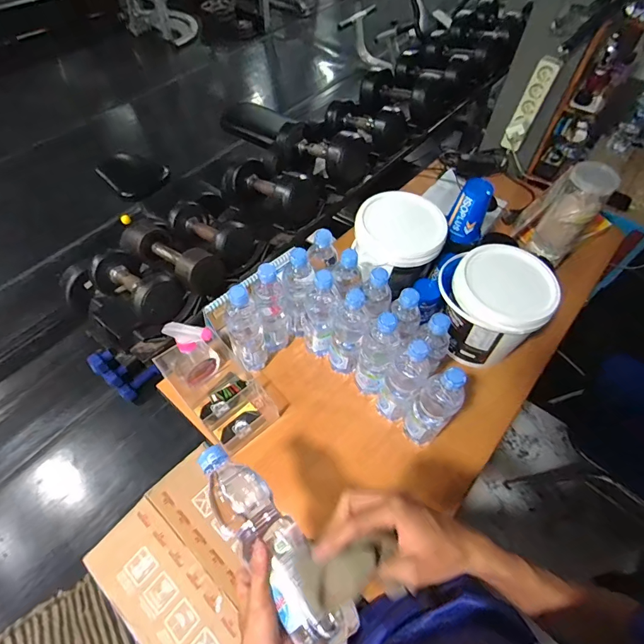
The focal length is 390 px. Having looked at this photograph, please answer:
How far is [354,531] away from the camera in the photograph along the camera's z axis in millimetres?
346

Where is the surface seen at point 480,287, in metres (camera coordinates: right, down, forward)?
(0.301, -0.065, 0.747)

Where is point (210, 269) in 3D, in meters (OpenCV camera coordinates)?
(-0.247, -0.118, 0.877)

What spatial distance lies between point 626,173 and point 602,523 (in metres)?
1.39

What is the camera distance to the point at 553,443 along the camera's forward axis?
1.69 meters

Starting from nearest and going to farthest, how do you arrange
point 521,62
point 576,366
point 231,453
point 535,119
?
point 231,453
point 521,62
point 535,119
point 576,366

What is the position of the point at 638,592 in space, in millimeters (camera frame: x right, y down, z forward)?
(1054, 901, 1308)

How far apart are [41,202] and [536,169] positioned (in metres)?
2.61

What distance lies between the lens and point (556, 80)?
1.22m

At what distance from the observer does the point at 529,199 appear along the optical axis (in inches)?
54.14

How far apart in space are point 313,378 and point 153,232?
1.717ft

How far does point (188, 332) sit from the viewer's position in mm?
684

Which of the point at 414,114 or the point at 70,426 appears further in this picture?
the point at 70,426

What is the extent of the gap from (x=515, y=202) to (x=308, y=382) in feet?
3.53

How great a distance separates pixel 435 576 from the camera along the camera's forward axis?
1.114 feet

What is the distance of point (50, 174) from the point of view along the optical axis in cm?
225.8

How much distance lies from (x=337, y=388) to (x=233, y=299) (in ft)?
1.03

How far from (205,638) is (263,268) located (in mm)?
609

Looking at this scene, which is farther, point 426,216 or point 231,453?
point 426,216

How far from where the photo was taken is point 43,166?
2238 mm

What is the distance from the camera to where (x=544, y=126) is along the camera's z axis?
1347 millimetres

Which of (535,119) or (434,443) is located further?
(535,119)

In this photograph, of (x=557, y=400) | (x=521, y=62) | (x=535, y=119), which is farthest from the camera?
(x=557, y=400)
